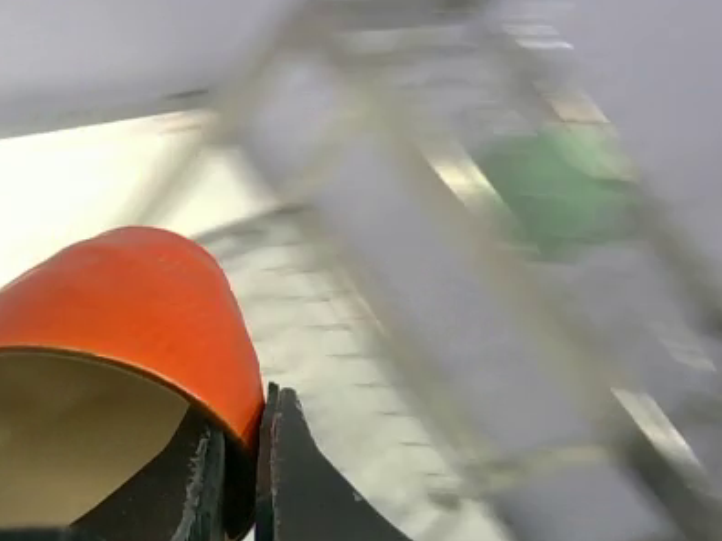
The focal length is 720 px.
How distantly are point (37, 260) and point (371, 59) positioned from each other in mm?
367

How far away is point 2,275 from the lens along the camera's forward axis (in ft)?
1.902

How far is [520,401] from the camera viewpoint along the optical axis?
84.8 cm

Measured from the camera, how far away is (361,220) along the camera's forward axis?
0.901 metres

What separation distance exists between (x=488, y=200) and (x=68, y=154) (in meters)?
0.476

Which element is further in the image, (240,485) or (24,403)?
(24,403)

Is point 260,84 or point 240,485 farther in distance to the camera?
point 260,84

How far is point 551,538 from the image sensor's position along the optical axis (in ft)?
2.866

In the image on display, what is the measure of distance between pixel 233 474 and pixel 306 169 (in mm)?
825

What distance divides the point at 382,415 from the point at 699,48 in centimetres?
44.0

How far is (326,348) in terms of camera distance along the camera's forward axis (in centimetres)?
72.8

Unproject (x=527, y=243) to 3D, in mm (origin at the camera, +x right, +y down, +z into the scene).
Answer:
(89, -14, 401)

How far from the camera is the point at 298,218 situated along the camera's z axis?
81.9cm

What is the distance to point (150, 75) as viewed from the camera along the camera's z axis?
792 millimetres

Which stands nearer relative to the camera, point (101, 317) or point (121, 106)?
point (101, 317)

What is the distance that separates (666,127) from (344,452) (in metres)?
0.422

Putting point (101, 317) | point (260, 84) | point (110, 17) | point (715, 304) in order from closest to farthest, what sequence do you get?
point (101, 317)
point (260, 84)
point (715, 304)
point (110, 17)

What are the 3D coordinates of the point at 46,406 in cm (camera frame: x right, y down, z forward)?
(-6.6, 2.9, 14.3)

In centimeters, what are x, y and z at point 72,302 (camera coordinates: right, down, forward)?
(-4.8, 0.5, 11.4)

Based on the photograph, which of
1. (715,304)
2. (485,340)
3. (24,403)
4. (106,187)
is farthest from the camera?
(485,340)

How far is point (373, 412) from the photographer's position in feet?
2.371

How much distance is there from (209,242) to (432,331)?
12.71 inches

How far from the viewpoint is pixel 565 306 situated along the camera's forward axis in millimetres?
400
